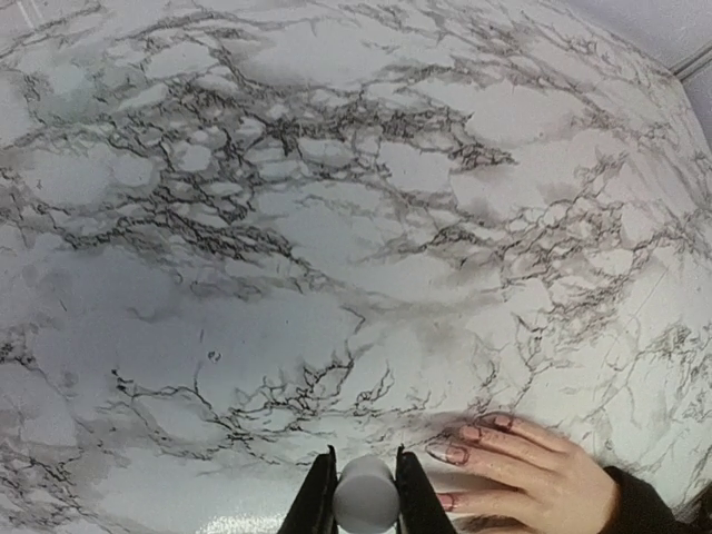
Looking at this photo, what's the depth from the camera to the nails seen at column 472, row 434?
Around 0.216 m
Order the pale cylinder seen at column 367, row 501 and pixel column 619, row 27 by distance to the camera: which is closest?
The pale cylinder seen at column 367, row 501
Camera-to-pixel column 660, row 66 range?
Around 0.487 m
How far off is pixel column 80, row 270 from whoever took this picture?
Around 0.191 m
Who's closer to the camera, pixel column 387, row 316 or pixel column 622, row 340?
Pixel column 387, row 316
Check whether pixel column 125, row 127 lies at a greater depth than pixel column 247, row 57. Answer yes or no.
No
